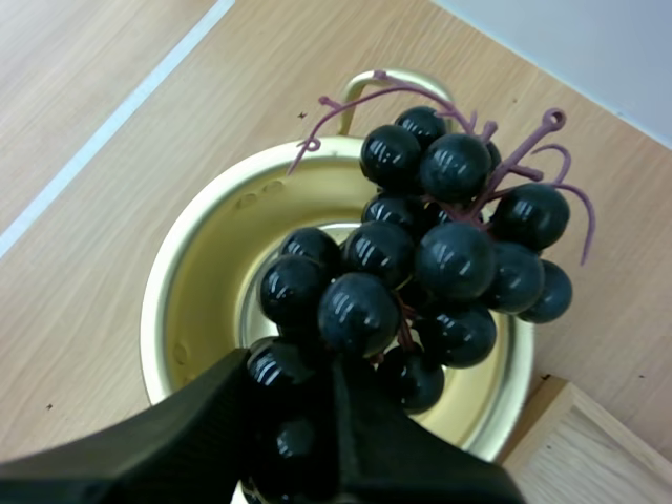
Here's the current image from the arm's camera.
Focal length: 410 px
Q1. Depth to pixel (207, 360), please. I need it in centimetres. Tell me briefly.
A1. Pixel (207, 360) lies at roughly 20.5 cm from the camera.

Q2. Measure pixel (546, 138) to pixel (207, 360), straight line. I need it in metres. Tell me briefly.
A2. As the crow flies, pixel (546, 138) to pixel (207, 360) is 0.233 m.

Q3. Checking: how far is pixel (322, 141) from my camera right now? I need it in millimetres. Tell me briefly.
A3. The z-distance from the camera to pixel (322, 141) is 184 mm.

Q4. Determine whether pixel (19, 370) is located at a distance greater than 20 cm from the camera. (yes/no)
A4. yes

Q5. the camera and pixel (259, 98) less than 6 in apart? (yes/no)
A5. no

